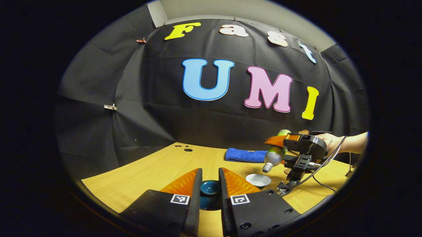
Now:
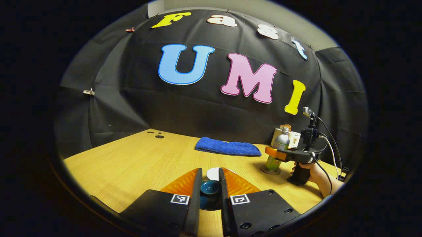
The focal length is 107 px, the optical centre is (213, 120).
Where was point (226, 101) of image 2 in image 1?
[250, 114]
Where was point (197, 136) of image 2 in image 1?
[224, 147]
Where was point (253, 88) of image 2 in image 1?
[273, 99]
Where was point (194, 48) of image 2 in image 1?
[215, 62]
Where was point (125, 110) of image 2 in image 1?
[151, 125]
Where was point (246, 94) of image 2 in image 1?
[267, 106]
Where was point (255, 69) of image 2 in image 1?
[272, 81]
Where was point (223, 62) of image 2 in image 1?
[243, 76]
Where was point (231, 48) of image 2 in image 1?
[249, 61]
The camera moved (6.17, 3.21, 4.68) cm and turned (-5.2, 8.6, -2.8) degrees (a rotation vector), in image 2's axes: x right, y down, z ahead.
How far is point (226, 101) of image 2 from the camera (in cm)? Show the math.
In image 1: (250, 114)
Lens distortion: small
Corrected for the turn = (250, 114) rotated by (5.2, -8.6, 2.8) degrees = (233, 106)
Shift in x = 233 - 226 = 7 px, too small to triangulate
Depth ≈ 65.4 cm
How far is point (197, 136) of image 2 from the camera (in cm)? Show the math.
In image 1: (224, 147)
Lens distortion: too large to triangulate
Depth ≈ 71.7 cm
